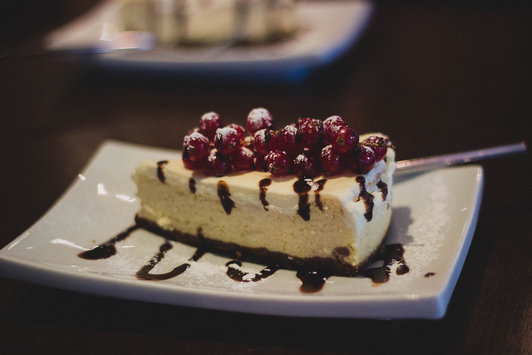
What's the real length of the red currant cluster @ 280,146, longest dimension?
1: 8.0 centimeters
2: 4.0 centimeters
3: 16.2 centimeters
4: 32.6 centimeters
1
Say the depth of the red currant cluster @ 280,146.
1: 27.2 centimeters
2: 51.5 centimeters
1
